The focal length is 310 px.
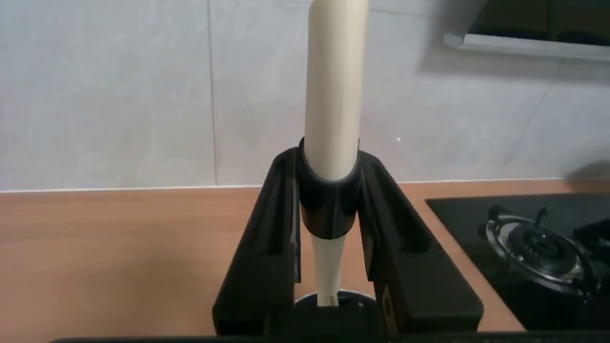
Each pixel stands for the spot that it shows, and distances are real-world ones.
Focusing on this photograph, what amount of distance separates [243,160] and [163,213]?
202mm

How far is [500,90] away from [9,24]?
964 millimetres

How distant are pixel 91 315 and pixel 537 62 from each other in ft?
3.225

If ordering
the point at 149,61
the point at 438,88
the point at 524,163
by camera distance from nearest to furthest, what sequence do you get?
the point at 149,61 < the point at 438,88 < the point at 524,163

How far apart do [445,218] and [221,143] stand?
0.524 meters

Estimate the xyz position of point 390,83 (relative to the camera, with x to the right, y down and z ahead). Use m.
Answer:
(0.186, -0.199, 0.665)

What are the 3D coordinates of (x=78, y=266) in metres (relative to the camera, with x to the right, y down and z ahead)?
(-0.352, 0.142, 0.469)

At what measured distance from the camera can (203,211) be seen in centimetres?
62.1

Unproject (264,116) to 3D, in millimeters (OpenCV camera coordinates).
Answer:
(-85, -122, 643)

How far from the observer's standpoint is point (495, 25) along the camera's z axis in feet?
1.822

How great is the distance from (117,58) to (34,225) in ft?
1.048

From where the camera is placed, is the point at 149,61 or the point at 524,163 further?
the point at 524,163

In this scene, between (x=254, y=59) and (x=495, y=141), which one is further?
(x=495, y=141)

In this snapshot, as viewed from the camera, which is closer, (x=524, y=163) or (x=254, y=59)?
(x=254, y=59)

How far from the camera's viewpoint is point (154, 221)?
0.573 meters

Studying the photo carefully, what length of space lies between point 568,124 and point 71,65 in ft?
3.727

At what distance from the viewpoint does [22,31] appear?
0.465m

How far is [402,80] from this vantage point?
2.192 ft

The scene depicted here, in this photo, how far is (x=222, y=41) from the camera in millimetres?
539

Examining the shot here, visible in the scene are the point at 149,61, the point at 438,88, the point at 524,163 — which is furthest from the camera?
the point at 524,163

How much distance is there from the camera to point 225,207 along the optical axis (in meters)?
0.643

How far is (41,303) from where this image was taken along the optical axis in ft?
1.353

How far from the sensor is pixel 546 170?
0.895 m
